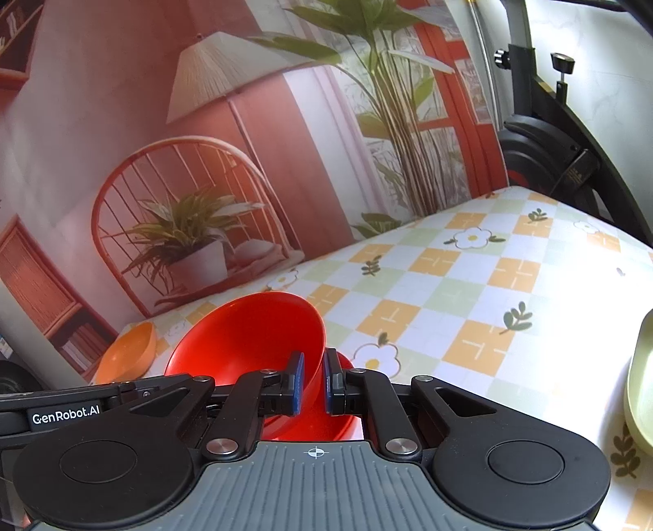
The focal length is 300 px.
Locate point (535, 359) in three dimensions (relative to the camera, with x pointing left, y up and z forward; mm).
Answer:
(-192, -64, 206)

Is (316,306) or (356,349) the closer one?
(356,349)

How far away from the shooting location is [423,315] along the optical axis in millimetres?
311

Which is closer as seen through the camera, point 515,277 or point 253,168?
point 515,277

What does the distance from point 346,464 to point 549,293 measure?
30.9 cm

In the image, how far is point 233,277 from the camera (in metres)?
0.649

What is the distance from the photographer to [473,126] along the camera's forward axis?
507 mm

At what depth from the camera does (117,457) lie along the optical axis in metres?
0.045

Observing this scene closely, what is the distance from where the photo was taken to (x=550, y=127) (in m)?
0.430

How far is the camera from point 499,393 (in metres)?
0.203

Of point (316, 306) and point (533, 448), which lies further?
point (316, 306)

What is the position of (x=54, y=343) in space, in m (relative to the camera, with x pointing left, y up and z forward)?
(0.720, -0.164, 0.609)

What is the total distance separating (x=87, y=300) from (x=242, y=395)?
757 mm

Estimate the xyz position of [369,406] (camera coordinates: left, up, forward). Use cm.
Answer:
(-1.5, -3.2, 7.6)

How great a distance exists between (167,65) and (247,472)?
596 mm

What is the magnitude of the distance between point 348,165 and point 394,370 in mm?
422

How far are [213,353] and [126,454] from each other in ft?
0.515

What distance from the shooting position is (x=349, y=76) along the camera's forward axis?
465 millimetres

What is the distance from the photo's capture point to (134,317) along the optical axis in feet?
2.210

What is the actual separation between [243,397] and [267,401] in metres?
0.013

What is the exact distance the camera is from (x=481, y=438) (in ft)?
0.177

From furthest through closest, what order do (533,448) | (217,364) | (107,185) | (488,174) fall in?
(488,174)
(107,185)
(217,364)
(533,448)

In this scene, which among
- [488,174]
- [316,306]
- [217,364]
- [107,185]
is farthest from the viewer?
[488,174]
